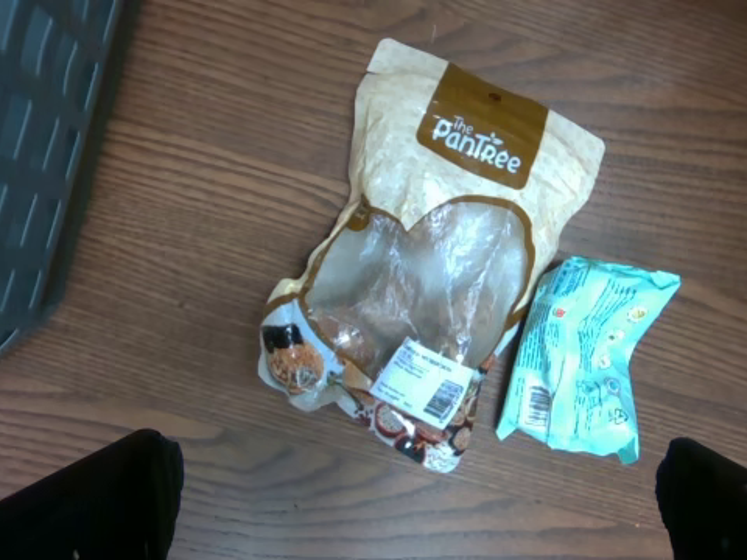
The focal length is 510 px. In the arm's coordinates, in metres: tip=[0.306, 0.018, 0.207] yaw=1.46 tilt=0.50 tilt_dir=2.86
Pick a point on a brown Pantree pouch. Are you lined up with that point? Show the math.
Brown Pantree pouch: at (388, 327)
Going straight down, the gripper lands at: (381, 355)
Offset right in the picture ≈ 0.003 m
Offset up in the picture ≈ 0.015 m
Picture right, in the arm's axes = (cos(yaw), sin(yaw)) = (cos(1.46), sin(1.46)) = (0.111, 0.994)
Picture up, in the arm's axes = (-sin(yaw), cos(yaw)) = (-0.994, 0.111)
Move = offset right × picture right + offset up × picture up = 0.003 × (0.111, 0.994) + 0.015 × (-0.994, 0.111) = (-0.015, 0.005) m
Goal = tip + move = (0.306, 0.018) + (-0.015, 0.005) = (0.291, 0.023) m
Length of the move = √((-0.015)² + 0.005²) = 0.016 m
Lined up (within 0.02 m)? 0.016 < 0.02, so yes
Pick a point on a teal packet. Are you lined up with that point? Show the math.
Teal packet: at (603, 301)
Going straight down, the gripper lands at: (381, 355)
Offset right in the picture ≈ 0.125 m
Offset up in the picture ≈ 0.031 m
Picture right, in the arm's axes = (cos(yaw), sin(yaw)) = (cos(1.46), sin(1.46)) = (0.111, 0.994)
Picture up, in the arm's axes = (-sin(yaw), cos(yaw)) = (-0.994, 0.111)
Move = offset right × picture right + offset up × picture up = 0.125 × (0.111, 0.994) + 0.031 × (-0.994, 0.111) = (-0.017, 0.128) m
Goal = tip + move = (0.306, 0.018) + (-0.017, 0.128) = (0.289, 0.146) m
Length of the move = √((-0.017)² + 0.128²) = 0.129 m
Lined up (within 0.02 m)? 0.129 ≥ 0.02, so no
